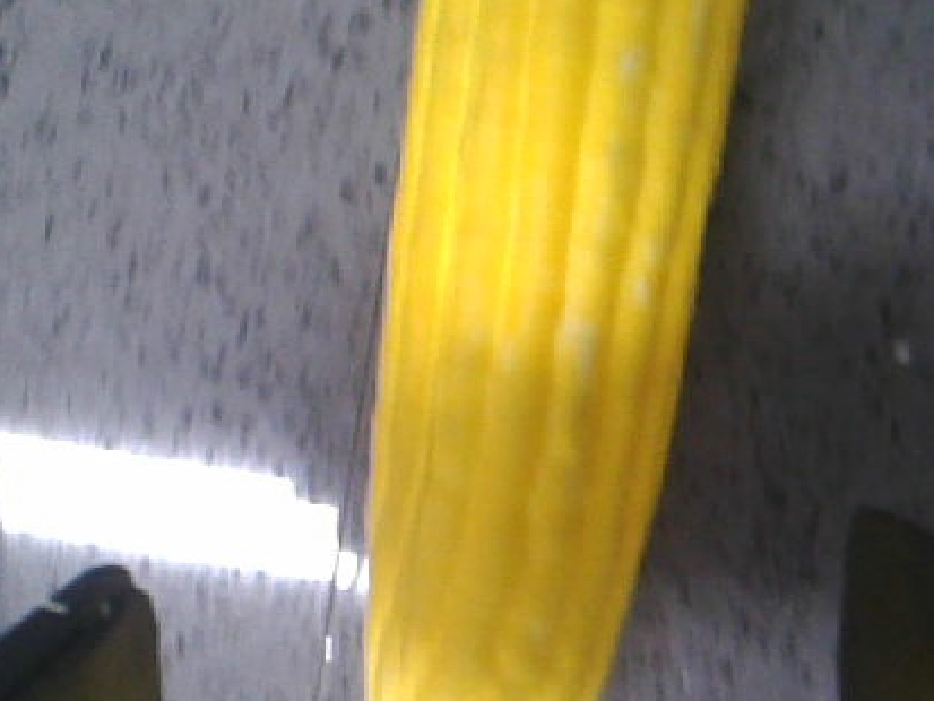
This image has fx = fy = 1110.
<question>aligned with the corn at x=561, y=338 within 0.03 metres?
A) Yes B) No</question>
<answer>A) Yes</answer>
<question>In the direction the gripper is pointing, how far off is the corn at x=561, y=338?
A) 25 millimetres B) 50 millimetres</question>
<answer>B) 50 millimetres</answer>
